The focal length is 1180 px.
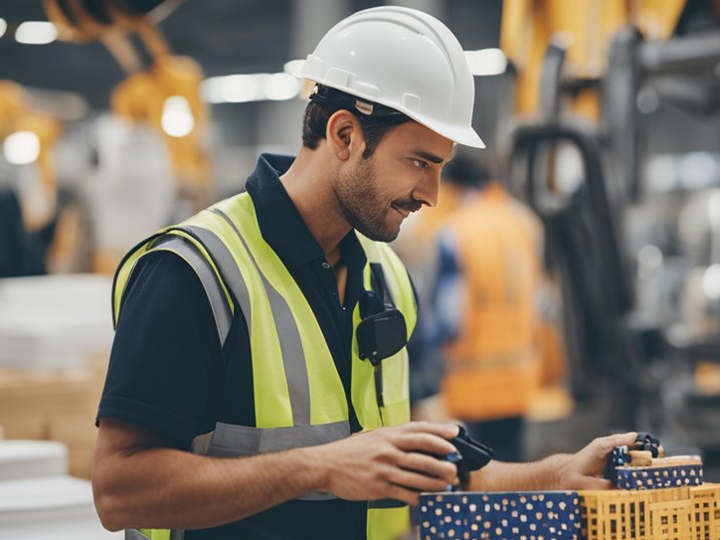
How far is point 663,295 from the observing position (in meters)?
12.7

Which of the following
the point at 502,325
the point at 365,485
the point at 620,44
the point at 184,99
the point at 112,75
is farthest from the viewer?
the point at 112,75

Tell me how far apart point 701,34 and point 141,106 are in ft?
17.7

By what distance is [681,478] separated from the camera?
2.39m

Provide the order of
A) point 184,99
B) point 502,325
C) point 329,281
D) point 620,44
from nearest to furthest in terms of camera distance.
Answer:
point 329,281, point 620,44, point 502,325, point 184,99

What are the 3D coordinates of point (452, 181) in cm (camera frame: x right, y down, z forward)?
(67, -64, 853)

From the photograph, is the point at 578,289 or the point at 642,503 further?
the point at 578,289

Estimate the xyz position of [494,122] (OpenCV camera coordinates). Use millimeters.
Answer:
(2735, -2983, 24004)

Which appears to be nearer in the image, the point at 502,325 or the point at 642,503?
the point at 642,503

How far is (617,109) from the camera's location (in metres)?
5.99

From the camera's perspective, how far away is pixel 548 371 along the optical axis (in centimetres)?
1186

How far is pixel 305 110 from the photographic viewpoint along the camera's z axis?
269 cm

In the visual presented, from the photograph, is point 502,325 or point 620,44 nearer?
point 620,44

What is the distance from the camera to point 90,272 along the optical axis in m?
13.1

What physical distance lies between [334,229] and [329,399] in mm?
370

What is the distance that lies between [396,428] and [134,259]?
0.64 metres

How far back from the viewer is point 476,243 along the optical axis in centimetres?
796

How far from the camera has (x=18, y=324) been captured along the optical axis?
5.39 m

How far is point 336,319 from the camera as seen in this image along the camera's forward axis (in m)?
2.52

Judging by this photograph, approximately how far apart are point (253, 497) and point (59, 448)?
2307 millimetres

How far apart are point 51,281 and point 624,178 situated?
116 inches

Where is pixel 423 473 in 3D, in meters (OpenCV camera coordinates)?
(0.11, 0.37, 2.11)

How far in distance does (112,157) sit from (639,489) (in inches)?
366
